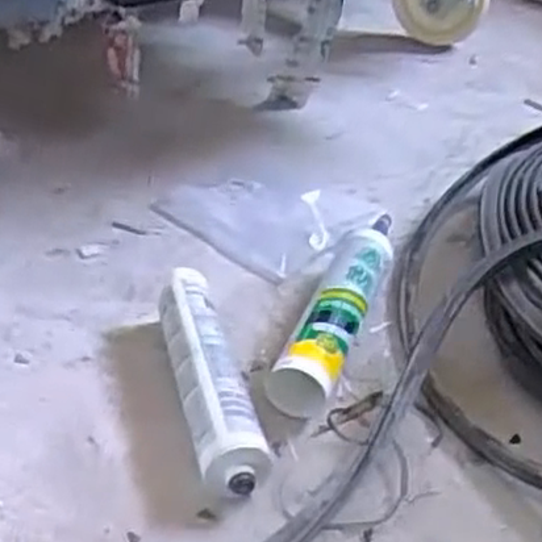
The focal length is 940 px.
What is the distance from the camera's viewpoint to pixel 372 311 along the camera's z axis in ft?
2.72

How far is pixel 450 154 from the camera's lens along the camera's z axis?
3.651ft

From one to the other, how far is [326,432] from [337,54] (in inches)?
29.53

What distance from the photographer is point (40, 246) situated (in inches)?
36.06

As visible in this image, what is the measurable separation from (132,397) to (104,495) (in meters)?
0.10

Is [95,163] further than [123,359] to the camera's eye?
Yes

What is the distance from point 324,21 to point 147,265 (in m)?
0.43

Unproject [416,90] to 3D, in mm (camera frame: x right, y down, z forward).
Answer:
(195, -242, 1261)

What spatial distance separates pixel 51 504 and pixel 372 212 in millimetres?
453

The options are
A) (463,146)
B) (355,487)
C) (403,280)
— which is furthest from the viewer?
(463,146)

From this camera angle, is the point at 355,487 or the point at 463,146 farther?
the point at 463,146

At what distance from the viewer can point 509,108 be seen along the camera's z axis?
1.26 metres

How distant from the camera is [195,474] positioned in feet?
2.19

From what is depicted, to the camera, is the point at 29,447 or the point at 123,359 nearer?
the point at 29,447

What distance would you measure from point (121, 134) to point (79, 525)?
0.57 m

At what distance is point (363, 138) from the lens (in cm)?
115.6

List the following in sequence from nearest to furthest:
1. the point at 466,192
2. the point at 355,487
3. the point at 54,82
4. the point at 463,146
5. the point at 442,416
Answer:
1. the point at 355,487
2. the point at 442,416
3. the point at 466,192
4. the point at 463,146
5. the point at 54,82

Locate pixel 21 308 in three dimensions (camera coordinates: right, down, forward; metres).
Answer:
(-0.218, 0.033, 0.839)

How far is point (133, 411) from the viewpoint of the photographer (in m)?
0.72

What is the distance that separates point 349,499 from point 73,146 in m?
0.61

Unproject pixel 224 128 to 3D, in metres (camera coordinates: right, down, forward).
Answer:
(-0.057, -0.176, 1.181)

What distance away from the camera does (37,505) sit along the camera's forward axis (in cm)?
64.4

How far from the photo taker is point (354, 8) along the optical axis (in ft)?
4.77
